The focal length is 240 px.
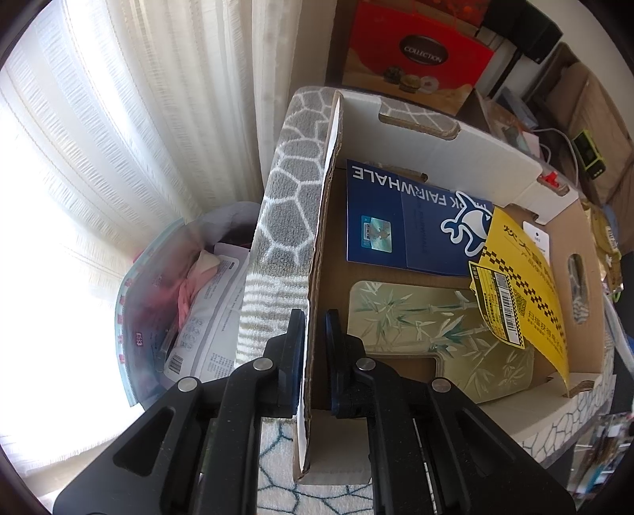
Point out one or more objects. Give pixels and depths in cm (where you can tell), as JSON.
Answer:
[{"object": "barcode", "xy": [509, 311]}, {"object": "white whale", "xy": [474, 223], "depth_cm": 15.7}]

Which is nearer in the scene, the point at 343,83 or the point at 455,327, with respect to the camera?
the point at 455,327

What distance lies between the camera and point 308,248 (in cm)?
15.1

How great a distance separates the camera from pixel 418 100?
1.615 feet

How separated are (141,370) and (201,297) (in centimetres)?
17.8

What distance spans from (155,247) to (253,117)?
0.728 feet

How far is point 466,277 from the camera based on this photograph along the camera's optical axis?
0.468 ft

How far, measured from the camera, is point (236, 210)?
0.417 metres

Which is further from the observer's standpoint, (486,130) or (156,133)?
(486,130)

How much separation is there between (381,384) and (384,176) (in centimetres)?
13.0

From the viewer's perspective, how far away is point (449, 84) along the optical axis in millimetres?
418

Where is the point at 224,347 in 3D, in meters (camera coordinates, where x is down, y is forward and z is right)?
(0.152, 0.367, -0.149)

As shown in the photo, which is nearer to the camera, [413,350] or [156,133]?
[413,350]

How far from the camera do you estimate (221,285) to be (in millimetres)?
422

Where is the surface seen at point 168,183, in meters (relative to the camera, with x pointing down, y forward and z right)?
(-0.096, 0.272, -0.194)

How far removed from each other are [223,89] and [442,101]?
550mm

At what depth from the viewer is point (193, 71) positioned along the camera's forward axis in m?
0.164

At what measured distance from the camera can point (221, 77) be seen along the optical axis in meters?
0.191
